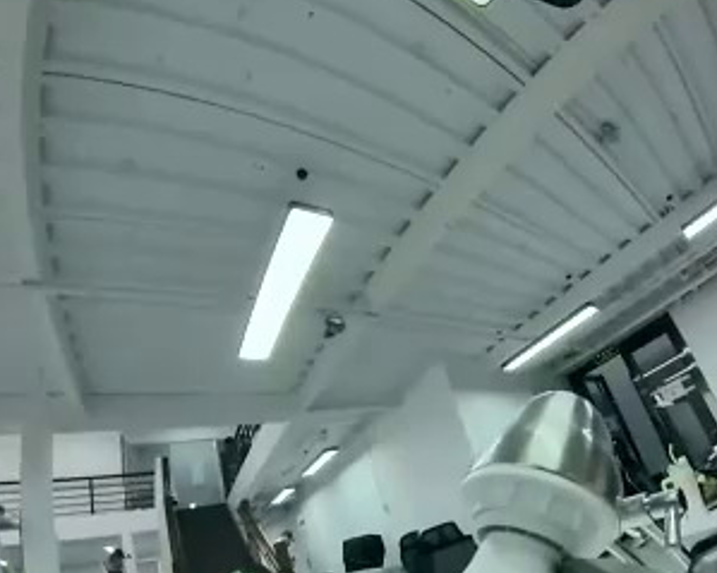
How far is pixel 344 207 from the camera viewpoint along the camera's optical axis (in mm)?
2255

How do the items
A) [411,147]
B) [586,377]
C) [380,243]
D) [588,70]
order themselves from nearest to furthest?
[588,70] → [411,147] → [380,243] → [586,377]

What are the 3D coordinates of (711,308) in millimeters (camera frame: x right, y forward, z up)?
(4426, 3282, 9)

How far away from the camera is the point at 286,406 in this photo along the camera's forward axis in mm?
3820

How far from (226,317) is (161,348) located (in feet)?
2.05

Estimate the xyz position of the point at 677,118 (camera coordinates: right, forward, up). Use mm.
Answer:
(2002, 1862, 1327)

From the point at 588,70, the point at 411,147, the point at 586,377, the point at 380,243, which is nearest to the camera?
the point at 588,70

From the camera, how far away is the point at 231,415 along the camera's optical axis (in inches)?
139.48

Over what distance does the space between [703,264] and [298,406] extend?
5147mm

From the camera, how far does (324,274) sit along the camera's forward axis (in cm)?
269.1

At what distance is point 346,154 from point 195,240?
0.97 m

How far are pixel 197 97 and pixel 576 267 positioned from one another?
323.3 cm

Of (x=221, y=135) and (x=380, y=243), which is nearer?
(x=221, y=135)

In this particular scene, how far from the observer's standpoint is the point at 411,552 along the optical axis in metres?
2.75

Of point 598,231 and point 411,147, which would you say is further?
point 598,231

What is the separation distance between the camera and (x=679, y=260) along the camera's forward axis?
3.08m

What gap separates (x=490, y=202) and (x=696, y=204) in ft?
6.71

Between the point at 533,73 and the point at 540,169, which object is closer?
the point at 533,73

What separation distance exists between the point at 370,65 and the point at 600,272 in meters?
2.88

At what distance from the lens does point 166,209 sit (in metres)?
2.01

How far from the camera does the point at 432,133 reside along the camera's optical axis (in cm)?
194.7

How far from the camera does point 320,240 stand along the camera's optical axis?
182.1 centimetres

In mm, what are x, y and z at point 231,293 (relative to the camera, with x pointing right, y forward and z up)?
(-869, 2623, -30)
